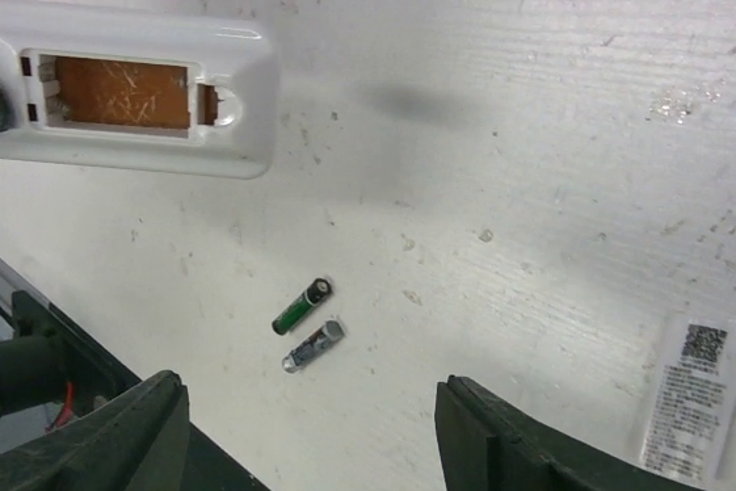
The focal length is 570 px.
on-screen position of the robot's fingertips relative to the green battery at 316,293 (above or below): Below.
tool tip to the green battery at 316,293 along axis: 11 centimeters.
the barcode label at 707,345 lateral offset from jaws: Right: 13 centimeters.
